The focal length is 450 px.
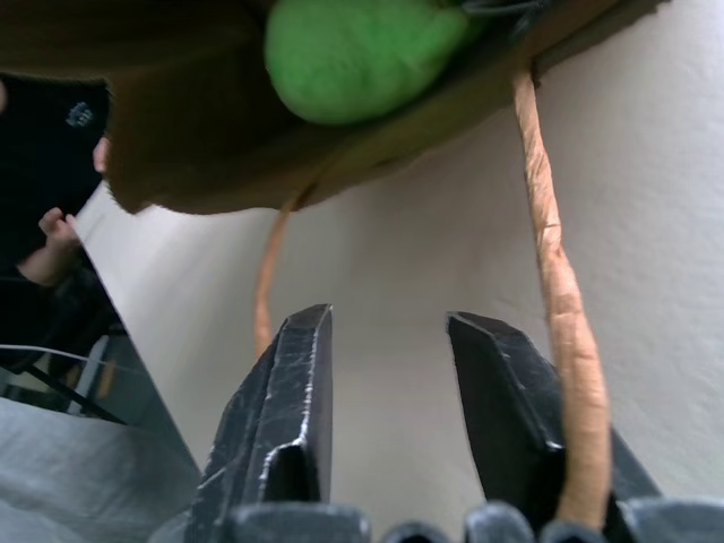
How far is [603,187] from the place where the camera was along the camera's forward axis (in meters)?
0.140

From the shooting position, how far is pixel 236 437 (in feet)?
0.198

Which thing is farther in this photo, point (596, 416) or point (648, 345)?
point (648, 345)

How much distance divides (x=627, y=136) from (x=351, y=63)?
9.2 centimetres

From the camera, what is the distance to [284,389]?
65 millimetres

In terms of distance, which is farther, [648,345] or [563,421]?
[648,345]

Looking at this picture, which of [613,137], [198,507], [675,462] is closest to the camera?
[198,507]

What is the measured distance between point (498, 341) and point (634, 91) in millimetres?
120

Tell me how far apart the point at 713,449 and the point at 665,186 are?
0.238 ft

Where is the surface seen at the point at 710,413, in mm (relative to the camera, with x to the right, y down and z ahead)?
(83, 34, 103)

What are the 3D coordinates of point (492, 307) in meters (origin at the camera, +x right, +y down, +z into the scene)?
(0.045, 0.012, 0.145)

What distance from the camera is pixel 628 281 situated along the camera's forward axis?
12.5 cm

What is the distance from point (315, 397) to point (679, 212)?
0.119 metres

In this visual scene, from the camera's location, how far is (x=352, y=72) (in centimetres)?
14.5

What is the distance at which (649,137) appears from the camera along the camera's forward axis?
13.7 centimetres

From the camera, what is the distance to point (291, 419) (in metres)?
0.060

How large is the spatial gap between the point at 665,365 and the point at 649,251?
0.033 m

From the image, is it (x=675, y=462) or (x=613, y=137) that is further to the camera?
(x=613, y=137)

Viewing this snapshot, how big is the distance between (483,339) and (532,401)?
0.056 ft

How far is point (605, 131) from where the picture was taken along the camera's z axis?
0.477 ft

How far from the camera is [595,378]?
2.46 inches

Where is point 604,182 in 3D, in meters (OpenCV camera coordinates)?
(0.079, -0.028, 0.141)

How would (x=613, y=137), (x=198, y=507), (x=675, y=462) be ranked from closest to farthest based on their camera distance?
1. (x=198, y=507)
2. (x=675, y=462)
3. (x=613, y=137)
